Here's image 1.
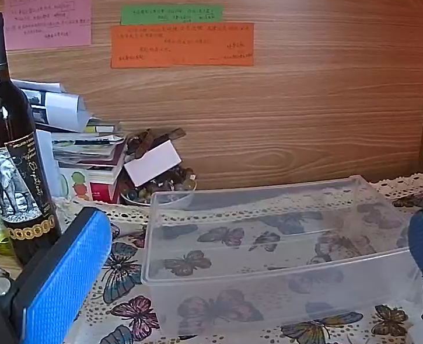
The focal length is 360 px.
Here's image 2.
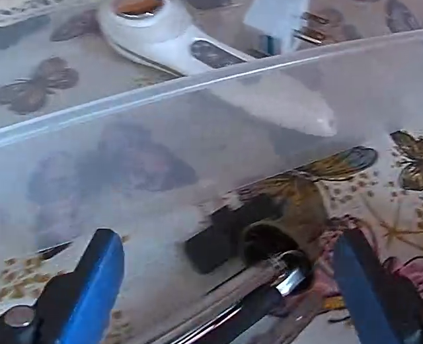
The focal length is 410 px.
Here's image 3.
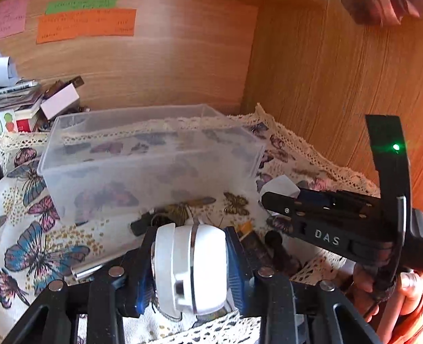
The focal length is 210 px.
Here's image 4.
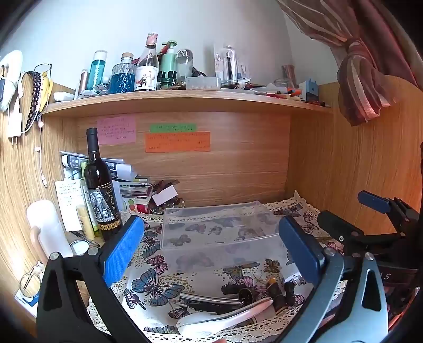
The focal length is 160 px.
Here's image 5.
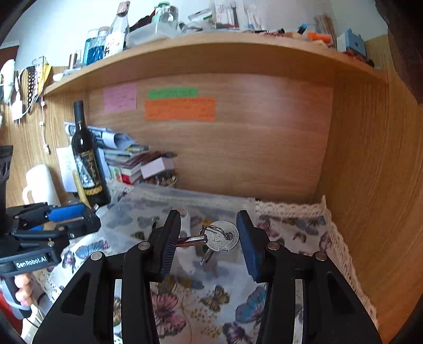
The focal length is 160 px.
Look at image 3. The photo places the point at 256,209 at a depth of 10.4 inches.
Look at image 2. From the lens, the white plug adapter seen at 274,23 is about 8.9 inches away.
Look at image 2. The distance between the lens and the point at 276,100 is 5.7 inches.
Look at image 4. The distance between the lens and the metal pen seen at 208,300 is 8.3 inches.
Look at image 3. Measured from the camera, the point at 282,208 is 7.5 inches away.
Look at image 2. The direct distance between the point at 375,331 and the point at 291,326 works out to 2.9 inches.
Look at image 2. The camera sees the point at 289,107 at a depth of 6.0 inches.
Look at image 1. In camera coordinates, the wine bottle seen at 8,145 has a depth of 12.8 inches.
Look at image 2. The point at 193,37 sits 8.6 inches from the camera.
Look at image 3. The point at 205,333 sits 4.8 inches from the camera.
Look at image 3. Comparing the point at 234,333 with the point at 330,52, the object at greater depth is the point at 330,52.
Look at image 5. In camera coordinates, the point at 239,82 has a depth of 13.6 inches.
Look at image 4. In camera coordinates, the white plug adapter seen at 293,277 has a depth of 8.8 inches.
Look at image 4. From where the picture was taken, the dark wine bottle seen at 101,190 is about 11.8 inches away.
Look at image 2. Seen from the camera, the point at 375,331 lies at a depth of 3.1 inches.
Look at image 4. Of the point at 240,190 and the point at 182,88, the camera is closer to the point at 182,88.
